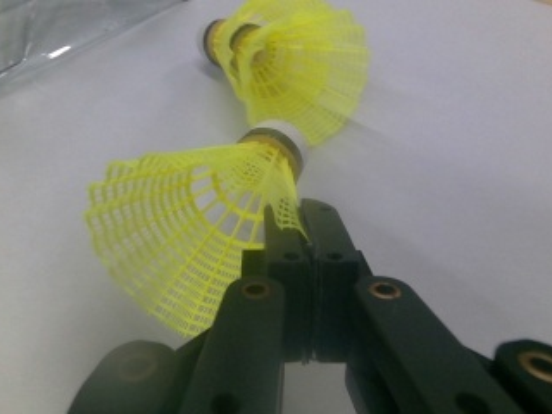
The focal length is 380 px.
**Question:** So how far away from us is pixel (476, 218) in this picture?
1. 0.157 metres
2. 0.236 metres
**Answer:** 1

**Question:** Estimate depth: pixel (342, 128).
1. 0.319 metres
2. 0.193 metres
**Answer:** 2

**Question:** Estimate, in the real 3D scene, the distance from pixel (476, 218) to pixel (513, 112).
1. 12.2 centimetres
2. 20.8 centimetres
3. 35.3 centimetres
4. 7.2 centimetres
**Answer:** 4

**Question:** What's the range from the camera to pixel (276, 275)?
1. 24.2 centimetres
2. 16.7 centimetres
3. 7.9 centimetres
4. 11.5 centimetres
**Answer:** 3

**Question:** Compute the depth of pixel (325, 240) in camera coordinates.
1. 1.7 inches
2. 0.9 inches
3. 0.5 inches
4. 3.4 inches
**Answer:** 4

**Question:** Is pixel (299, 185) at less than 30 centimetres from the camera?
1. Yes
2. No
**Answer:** 1

